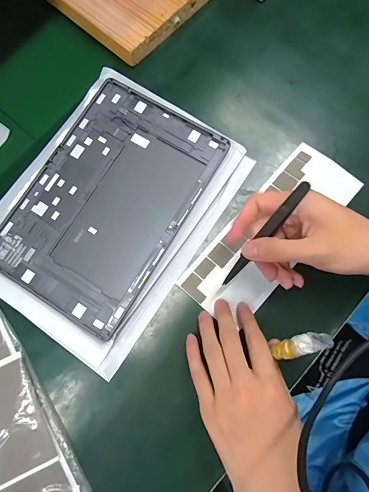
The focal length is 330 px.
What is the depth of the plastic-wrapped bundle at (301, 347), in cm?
28.4
